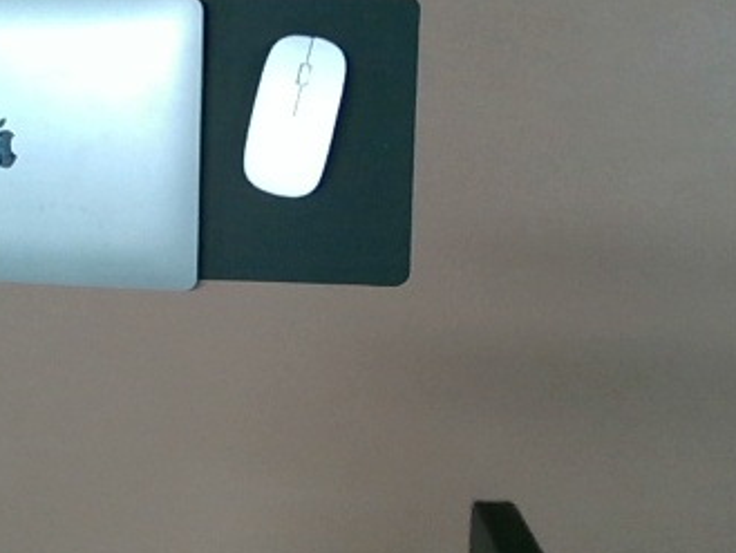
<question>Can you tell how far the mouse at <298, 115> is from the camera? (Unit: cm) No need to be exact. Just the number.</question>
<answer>61</answer>
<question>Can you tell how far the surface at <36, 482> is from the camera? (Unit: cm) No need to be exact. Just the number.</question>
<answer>66</answer>
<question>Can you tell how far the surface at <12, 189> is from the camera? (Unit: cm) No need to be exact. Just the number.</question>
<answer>61</answer>
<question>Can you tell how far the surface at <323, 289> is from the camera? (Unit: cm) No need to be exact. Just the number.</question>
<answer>64</answer>
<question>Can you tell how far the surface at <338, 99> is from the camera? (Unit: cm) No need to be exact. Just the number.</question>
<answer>61</answer>
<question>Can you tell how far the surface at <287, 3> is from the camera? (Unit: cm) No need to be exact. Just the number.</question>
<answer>60</answer>
